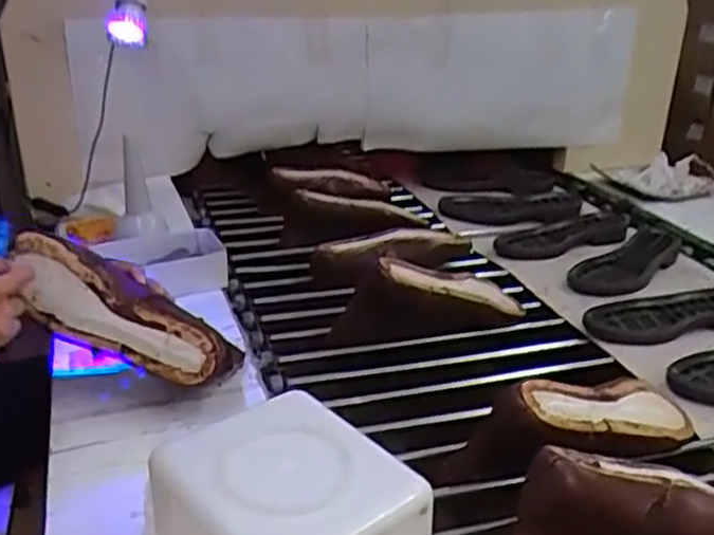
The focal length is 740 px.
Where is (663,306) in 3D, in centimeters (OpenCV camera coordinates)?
(45.9, 5.8, 112.2)

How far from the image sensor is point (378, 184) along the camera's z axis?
1.752 m

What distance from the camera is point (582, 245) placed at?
1.392m

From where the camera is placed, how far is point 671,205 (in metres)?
1.575

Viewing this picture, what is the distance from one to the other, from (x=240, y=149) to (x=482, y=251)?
1.773 ft

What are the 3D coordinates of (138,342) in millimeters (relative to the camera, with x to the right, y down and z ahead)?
(-222, 76, 752)

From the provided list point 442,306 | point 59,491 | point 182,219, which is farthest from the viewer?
point 182,219

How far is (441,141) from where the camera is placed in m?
1.700

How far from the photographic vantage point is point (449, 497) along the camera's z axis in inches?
29.76

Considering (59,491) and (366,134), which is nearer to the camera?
(59,491)

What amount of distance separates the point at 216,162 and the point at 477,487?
1.007m

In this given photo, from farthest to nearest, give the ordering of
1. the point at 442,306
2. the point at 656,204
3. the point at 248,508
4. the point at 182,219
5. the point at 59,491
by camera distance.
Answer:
the point at 656,204
the point at 182,219
the point at 442,306
the point at 59,491
the point at 248,508

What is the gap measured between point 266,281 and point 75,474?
56.2 cm

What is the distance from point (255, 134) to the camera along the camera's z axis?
151.1 cm

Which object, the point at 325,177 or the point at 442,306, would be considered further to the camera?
the point at 325,177

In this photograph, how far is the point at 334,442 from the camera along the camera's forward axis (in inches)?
19.39

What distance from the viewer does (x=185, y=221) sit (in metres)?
1.228

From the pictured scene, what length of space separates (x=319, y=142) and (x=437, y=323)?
69.2 cm

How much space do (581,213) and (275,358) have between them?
2.576 feet

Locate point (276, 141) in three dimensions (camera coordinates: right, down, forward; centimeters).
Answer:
(-16.7, -26.3, 154.4)

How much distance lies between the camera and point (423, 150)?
1.705m

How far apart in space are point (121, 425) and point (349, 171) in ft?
3.384

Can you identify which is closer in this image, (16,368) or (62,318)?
(62,318)
